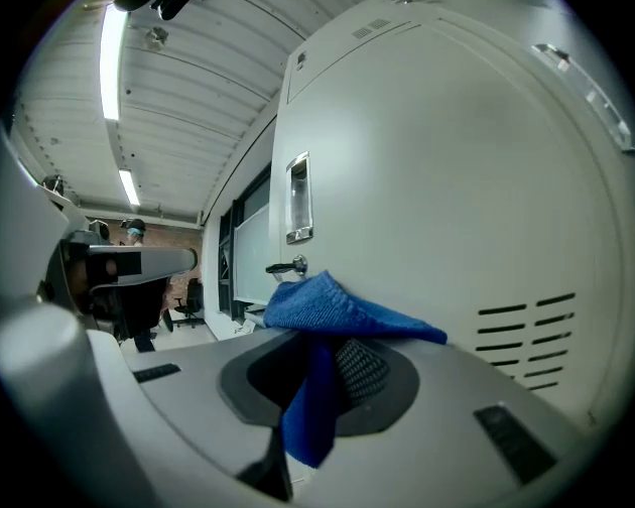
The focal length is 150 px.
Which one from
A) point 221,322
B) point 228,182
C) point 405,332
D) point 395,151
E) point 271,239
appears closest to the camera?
point 405,332

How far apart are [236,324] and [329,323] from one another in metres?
2.733

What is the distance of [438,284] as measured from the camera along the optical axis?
0.074 m

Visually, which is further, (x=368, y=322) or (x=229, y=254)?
(x=229, y=254)

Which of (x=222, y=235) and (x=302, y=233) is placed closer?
(x=302, y=233)

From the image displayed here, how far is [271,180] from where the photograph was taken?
0.705 ft

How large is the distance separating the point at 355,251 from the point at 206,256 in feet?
13.476

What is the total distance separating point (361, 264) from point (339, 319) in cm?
4.6

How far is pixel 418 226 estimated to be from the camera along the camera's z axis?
0.083 meters

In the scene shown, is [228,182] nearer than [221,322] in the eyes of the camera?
Yes

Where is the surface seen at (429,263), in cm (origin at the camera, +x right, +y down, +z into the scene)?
(6.7, 0.6, 7.8)

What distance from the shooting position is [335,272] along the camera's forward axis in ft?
0.412

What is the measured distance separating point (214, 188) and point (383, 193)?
355.9cm

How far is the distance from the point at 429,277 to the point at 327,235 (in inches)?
3.41

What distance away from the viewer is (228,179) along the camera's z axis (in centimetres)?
214.5

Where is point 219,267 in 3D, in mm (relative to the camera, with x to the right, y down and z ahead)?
(-2287, 325, 3202)

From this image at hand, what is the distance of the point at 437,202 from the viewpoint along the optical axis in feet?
0.246

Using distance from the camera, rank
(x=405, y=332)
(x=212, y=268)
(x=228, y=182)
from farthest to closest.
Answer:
1. (x=212, y=268)
2. (x=228, y=182)
3. (x=405, y=332)

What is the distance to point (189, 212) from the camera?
3336 millimetres

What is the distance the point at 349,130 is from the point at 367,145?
3.3cm

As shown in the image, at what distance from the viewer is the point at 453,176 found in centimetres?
6.7

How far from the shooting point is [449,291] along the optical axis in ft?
0.228

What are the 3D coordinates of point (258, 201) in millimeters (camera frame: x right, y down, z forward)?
(-937, -836, 2255)
